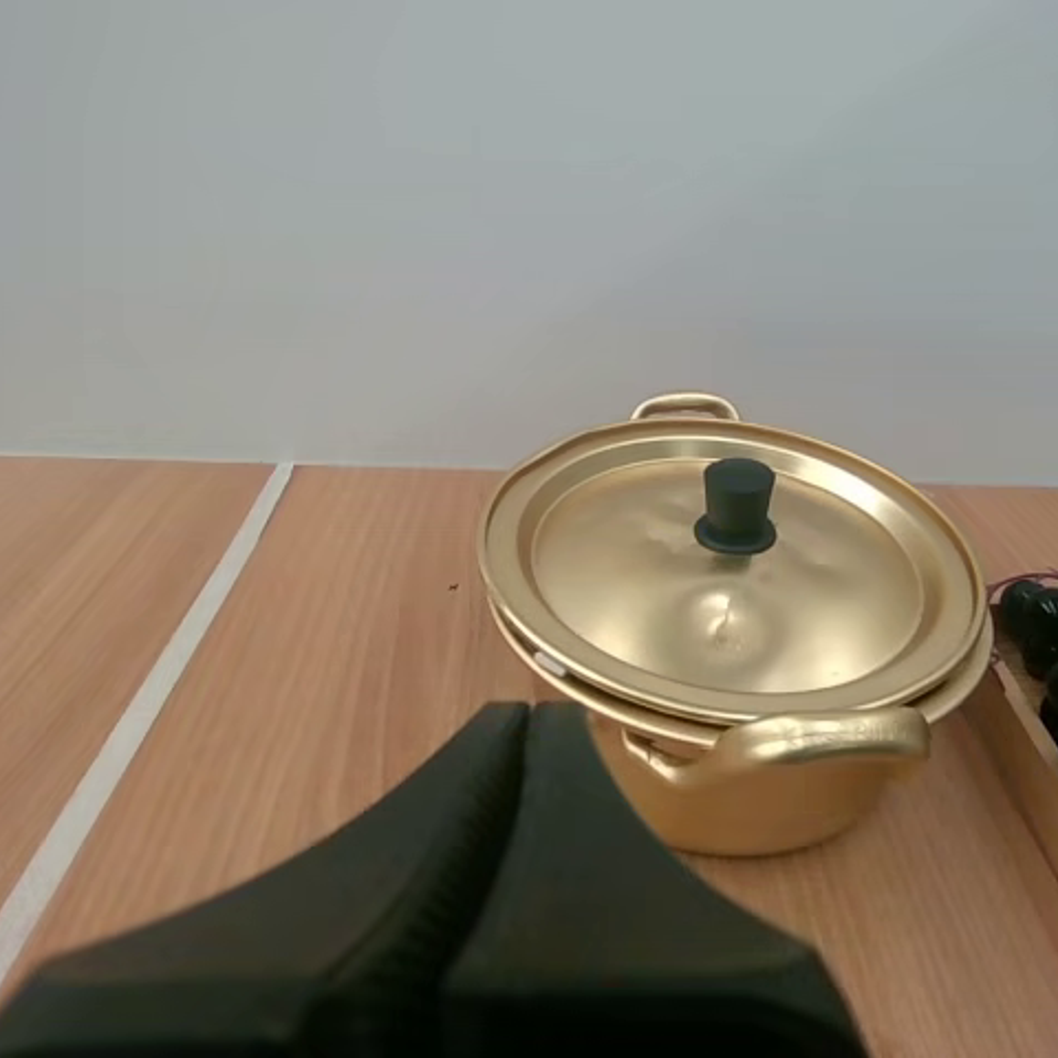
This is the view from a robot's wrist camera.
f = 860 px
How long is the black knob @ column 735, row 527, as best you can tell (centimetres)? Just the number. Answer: 3.1
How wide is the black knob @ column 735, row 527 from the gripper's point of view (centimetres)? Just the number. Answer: 2.0
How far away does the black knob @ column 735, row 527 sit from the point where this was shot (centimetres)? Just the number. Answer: 28.2
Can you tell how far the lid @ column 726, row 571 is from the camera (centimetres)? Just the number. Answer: 27.8
